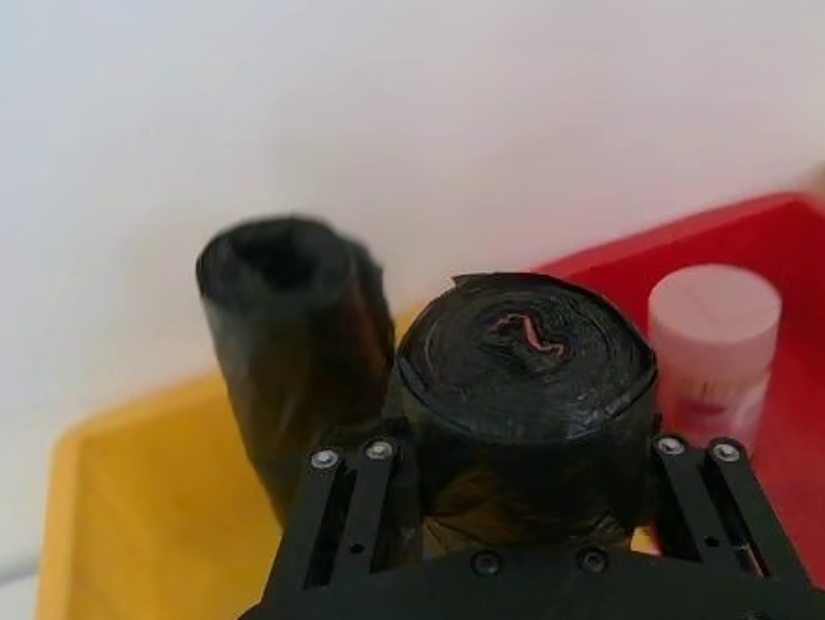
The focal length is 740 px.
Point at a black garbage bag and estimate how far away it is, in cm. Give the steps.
Pixel: (523, 381)
Endpoints: (404, 414), (656, 405)
Size in pixels = √((656 − 404)² + (414 − 405)²) = 252 px
Physical size ≈ 5.1 cm
Depth = focal length × physical size ÷ size in pixels = 740 × 5.1 ÷ 252 = 15.0 cm
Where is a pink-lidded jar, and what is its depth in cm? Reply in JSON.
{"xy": [713, 312], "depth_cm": 29.6}
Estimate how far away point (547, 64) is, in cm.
29.7
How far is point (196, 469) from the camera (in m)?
0.319
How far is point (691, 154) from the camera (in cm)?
35.8
